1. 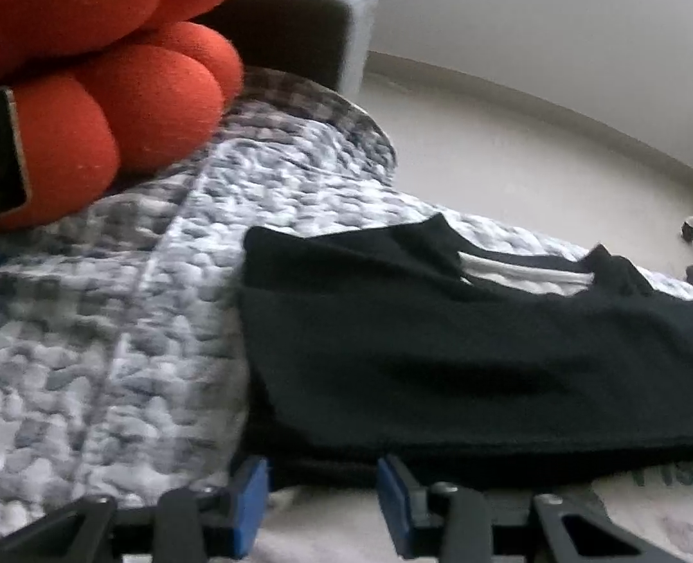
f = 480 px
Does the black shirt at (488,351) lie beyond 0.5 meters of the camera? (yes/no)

no

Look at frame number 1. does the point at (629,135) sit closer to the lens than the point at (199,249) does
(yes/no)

no

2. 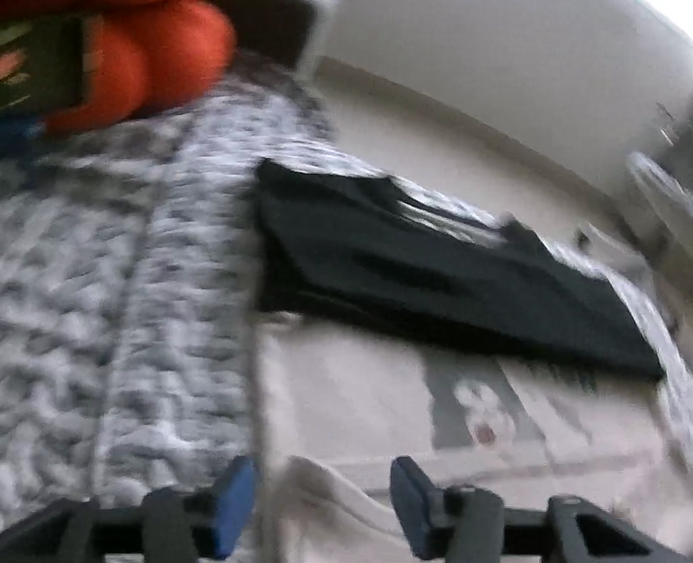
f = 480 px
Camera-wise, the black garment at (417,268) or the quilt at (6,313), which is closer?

Pretty sure it's the quilt.

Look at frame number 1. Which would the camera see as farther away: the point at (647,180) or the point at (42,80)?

The point at (647,180).

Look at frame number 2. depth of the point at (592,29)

I'd estimate 1.798 meters.

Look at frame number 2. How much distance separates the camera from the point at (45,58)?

0.270 meters, roughly.

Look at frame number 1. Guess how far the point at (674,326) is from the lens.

The depth is 0.291 meters.

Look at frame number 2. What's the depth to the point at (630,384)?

Close to 0.378 meters.

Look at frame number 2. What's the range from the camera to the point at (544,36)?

Estimated at 1.867 meters.

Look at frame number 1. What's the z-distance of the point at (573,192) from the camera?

Somewhere near 1.435 meters.

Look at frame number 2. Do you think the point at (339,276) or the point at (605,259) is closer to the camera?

The point at (339,276) is closest.

